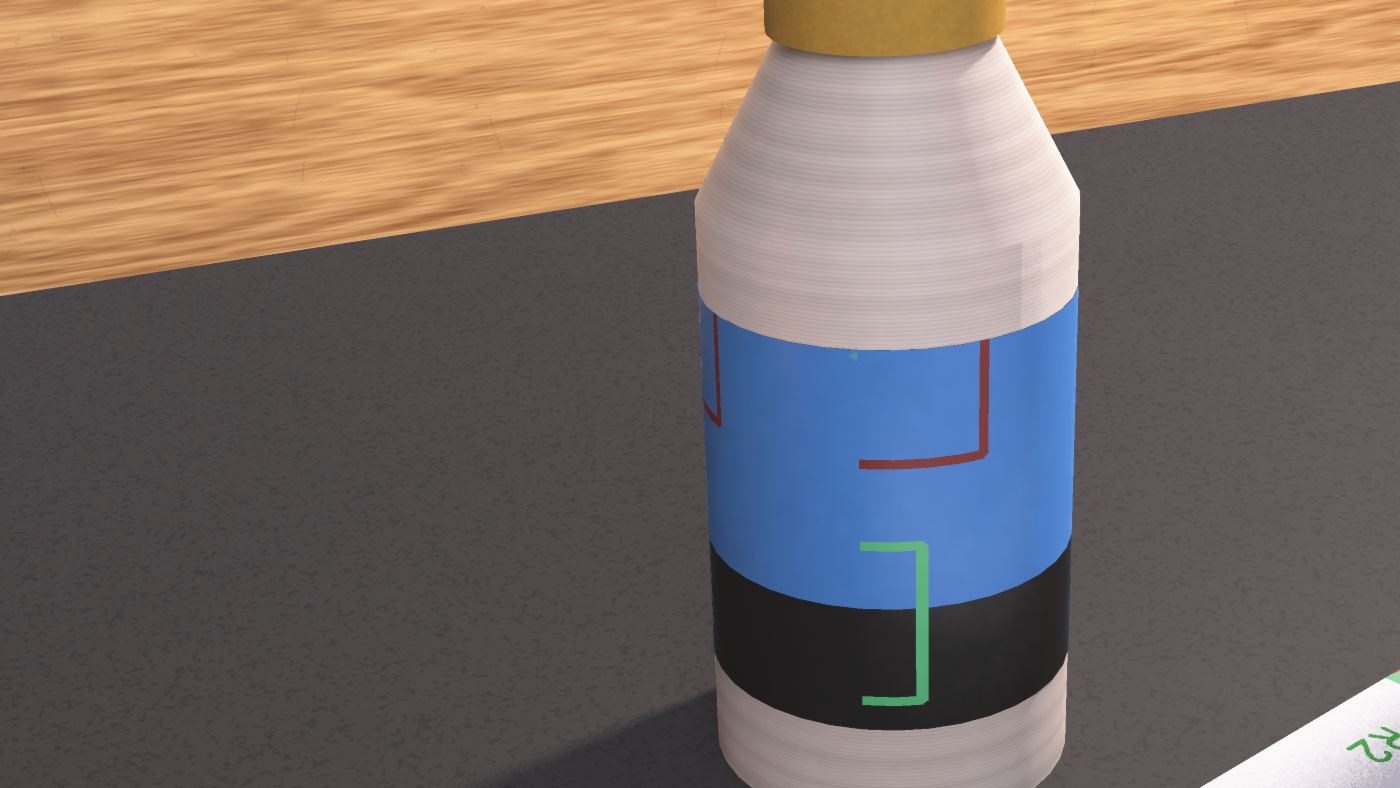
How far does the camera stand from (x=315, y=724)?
32.1cm

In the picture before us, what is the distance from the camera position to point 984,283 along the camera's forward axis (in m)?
0.263

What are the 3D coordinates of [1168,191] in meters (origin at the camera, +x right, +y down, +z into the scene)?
(0.113, -0.049, 0.530)

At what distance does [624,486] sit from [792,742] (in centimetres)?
10.7

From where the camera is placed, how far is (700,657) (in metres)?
0.335

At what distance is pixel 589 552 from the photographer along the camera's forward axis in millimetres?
368

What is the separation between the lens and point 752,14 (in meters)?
0.876

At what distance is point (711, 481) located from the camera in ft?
0.958

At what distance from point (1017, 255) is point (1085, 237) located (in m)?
0.244

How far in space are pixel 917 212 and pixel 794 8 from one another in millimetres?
29

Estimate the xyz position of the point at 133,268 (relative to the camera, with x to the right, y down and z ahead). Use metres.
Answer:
(-0.214, -0.047, 0.826)

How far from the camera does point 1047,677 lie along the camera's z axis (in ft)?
0.965

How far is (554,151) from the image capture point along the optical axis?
34.18 inches

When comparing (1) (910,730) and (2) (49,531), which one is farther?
(2) (49,531)

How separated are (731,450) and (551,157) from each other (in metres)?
0.598

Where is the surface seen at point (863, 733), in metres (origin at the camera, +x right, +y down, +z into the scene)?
(0.021, 0.044, 0.286)

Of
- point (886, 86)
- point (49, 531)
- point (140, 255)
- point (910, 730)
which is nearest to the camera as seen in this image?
point (886, 86)

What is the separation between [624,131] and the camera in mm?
875

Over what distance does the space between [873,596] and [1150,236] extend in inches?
9.65

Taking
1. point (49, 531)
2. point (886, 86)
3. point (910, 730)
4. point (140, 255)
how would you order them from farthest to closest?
point (140, 255), point (49, 531), point (910, 730), point (886, 86)

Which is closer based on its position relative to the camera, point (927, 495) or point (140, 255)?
point (927, 495)
